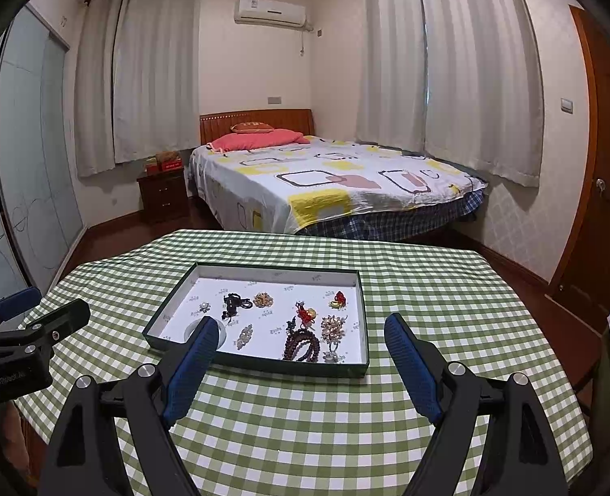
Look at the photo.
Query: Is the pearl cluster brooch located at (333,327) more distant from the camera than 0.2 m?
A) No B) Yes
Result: B) Yes
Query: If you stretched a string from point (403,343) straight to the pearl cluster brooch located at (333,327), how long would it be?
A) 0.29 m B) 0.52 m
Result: A) 0.29 m
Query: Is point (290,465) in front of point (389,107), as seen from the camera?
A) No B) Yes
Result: B) Yes
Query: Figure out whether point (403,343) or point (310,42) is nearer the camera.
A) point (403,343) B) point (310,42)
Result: A) point (403,343)
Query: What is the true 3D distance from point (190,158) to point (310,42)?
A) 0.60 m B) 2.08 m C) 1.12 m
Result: B) 2.08 m
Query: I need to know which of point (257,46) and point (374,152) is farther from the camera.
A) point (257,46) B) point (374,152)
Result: A) point (257,46)
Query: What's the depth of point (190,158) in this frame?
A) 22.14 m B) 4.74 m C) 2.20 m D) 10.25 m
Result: C) 2.20 m
